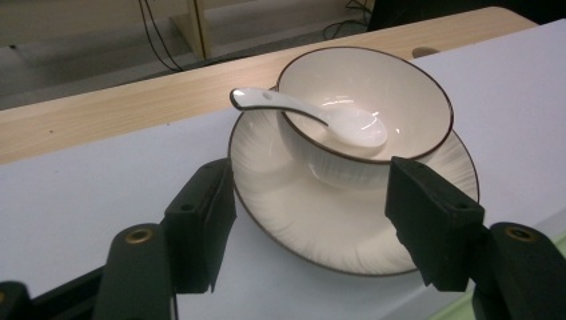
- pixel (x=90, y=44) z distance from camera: 1474 millimetres
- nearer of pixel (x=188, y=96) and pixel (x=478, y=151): pixel (x=478, y=151)
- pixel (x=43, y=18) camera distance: 1021 millimetres
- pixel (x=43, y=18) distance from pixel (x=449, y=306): 1404 millimetres
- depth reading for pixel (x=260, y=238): 199 millimetres
